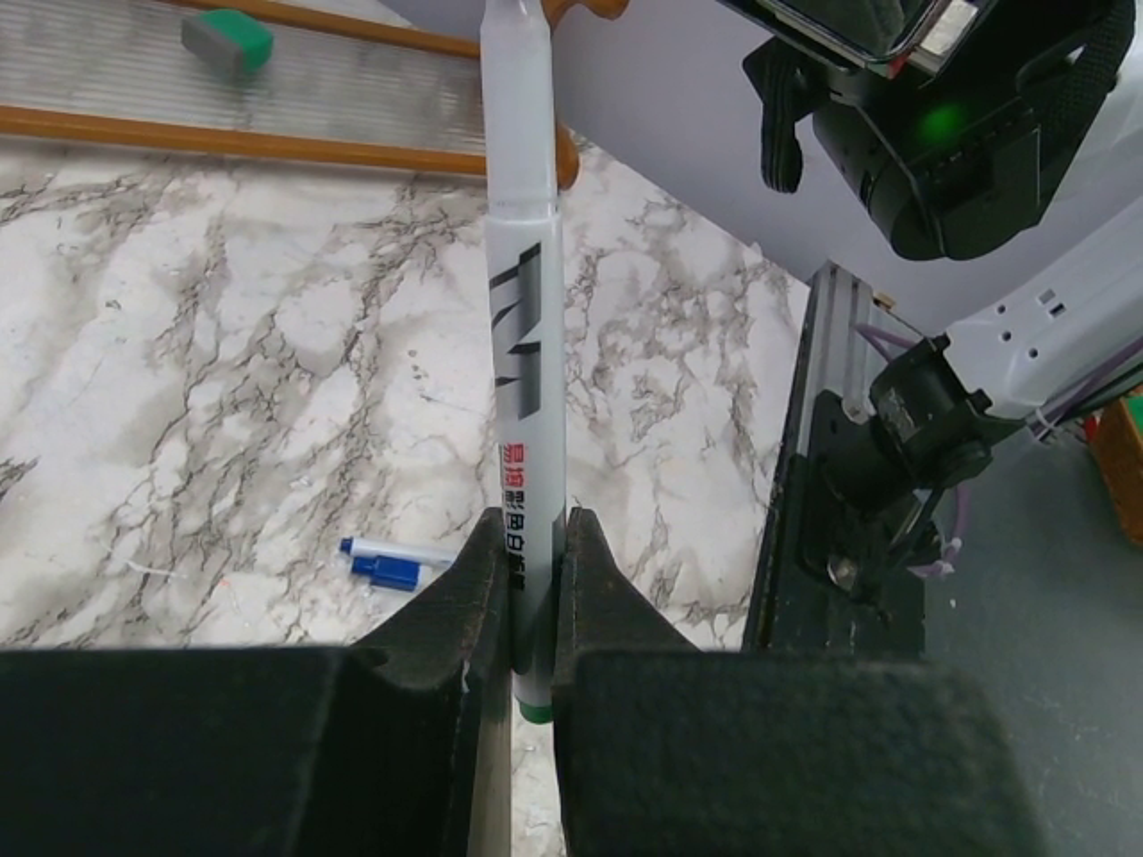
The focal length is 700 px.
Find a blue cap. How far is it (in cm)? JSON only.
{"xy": [390, 572], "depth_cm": 35.6}
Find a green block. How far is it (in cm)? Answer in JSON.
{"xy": [227, 40], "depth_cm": 49.0}
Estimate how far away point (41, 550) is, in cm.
30.2
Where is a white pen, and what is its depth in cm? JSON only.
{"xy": [522, 227], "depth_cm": 8.7}
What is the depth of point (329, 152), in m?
0.492
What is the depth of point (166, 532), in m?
0.329
